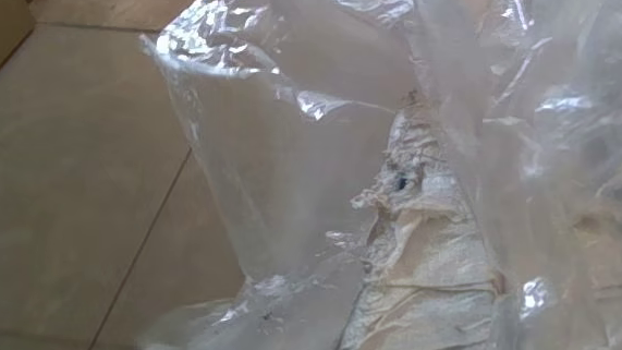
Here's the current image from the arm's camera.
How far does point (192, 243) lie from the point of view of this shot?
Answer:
973 millimetres
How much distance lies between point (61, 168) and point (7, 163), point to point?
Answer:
86 millimetres
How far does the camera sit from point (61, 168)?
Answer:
1101 millimetres
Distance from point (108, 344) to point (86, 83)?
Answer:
511 millimetres
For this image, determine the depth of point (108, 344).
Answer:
887 millimetres
